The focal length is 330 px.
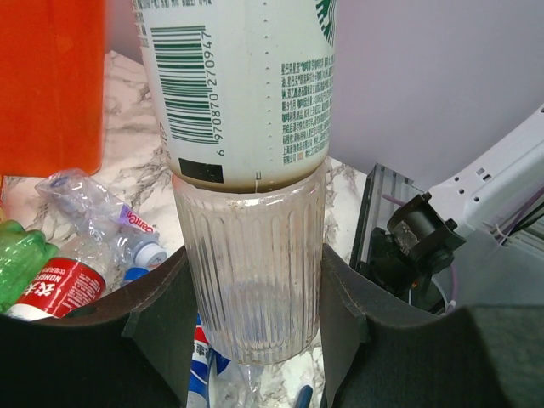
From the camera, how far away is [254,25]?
0.229 ft

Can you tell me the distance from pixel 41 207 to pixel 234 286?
404mm

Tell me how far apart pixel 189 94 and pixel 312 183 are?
44 mm

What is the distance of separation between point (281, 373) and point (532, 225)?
629 millimetres

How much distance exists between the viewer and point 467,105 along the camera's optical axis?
0.62 meters

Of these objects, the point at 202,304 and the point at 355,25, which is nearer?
the point at 202,304

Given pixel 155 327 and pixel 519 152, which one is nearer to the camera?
pixel 155 327

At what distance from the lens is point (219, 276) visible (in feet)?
0.36

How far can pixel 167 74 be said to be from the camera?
3.11 inches

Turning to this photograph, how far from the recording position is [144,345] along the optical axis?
0.08 meters

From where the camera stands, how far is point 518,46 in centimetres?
54.5

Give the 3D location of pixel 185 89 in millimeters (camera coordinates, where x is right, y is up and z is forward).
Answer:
(-21, 28, 79)

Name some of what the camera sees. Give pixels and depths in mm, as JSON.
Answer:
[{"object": "orange bin", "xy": [51, 85], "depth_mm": 352}, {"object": "upright coffee bottle", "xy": [247, 127], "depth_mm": 82}]

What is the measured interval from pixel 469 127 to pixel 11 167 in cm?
75.3

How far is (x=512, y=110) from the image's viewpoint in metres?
0.60

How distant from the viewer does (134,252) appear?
0.37 meters

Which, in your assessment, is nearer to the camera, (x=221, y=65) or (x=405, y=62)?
(x=221, y=65)

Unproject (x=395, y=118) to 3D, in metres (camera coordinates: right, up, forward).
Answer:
(0.244, 0.181, 0.671)
